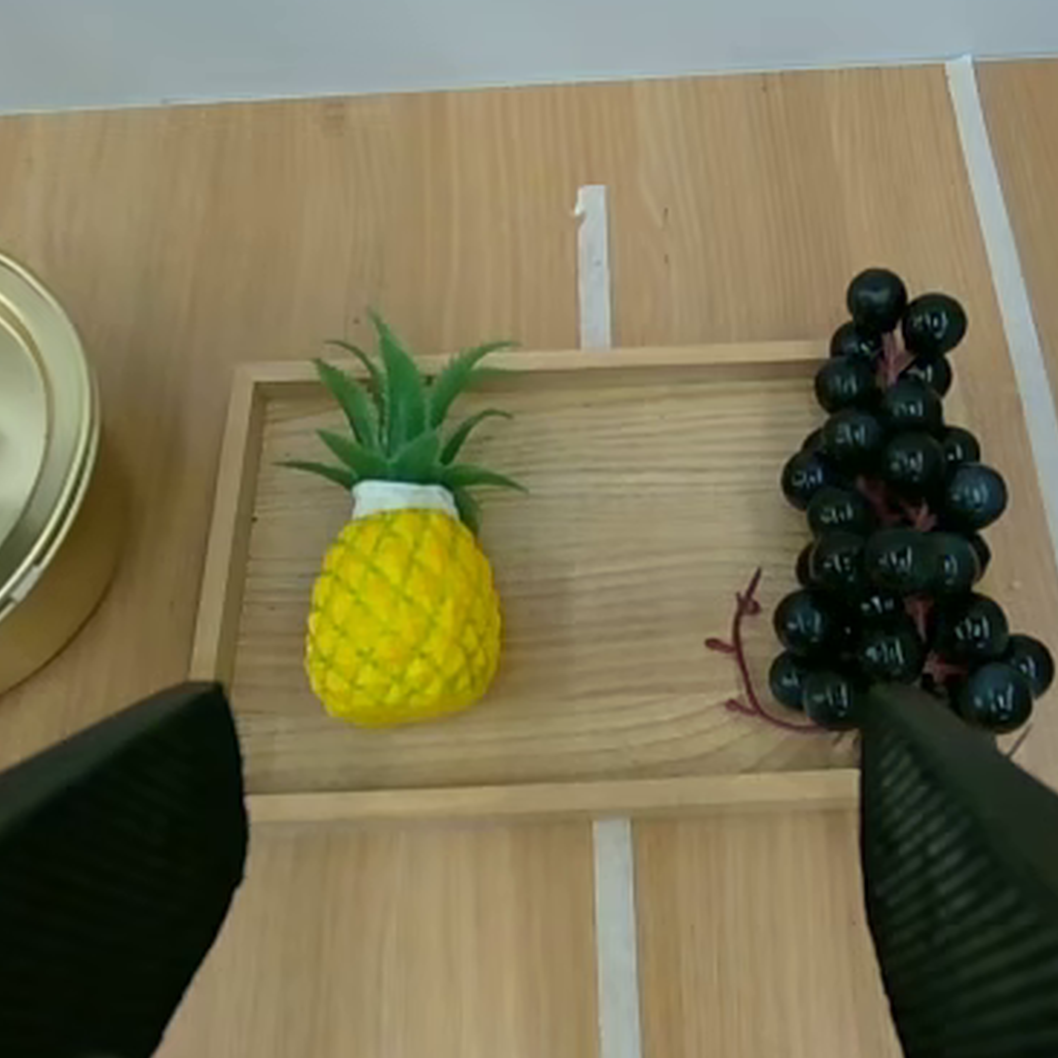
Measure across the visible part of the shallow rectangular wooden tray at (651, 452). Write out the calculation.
Actual size: about 15.5 cm
Edges: (506, 356), (527, 813)
Size in the image = sqrt((527 - 506)^2 + (813 - 356)^2) = 457 px
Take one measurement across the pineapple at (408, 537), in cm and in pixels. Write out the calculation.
Actual size: about 12.4 cm
Edges: (391, 329), (423, 718)
Size in the image = sqrt((423 - 391)^2 + (718 - 329)^2) = 390 px
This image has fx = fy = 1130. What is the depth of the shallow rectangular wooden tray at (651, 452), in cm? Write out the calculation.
Depth = focal length * actual size / size in the image = 1130 * 15.5 / 457 = 38.3 cm
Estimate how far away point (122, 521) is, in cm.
39.7
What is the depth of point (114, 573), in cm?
39.6
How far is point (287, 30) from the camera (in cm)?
45.6
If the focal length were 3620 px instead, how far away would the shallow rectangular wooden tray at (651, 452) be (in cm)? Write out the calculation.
Depth = focal length * actual size / size in the image = 3620 * 15.5 / 457 = 122.8 cm
